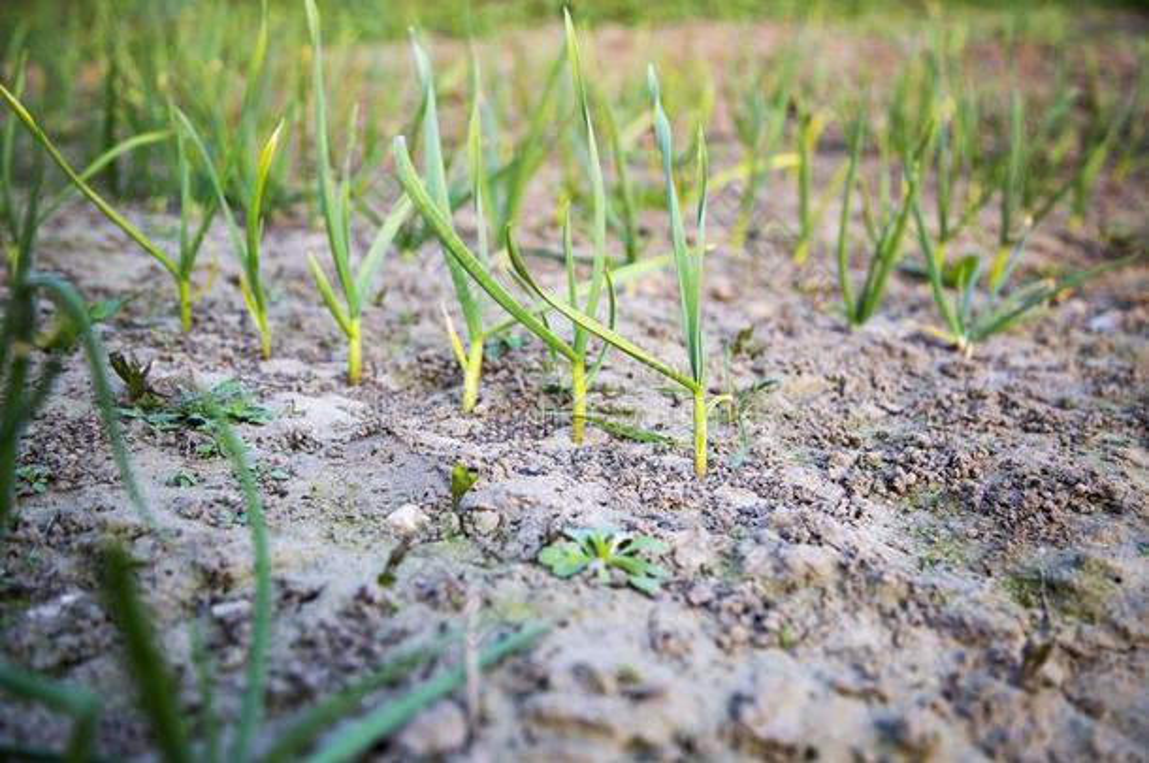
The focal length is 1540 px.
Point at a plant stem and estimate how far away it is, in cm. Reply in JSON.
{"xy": [701, 432], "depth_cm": 71.7}
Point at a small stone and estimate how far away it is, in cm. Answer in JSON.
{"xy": [436, 731], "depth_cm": 55.1}
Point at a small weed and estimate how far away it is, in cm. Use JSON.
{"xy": [198, 407], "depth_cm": 73.9}
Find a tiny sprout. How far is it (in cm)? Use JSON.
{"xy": [607, 556], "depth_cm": 64.3}
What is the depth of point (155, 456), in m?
0.702
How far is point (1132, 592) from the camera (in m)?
0.654
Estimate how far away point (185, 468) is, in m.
0.696
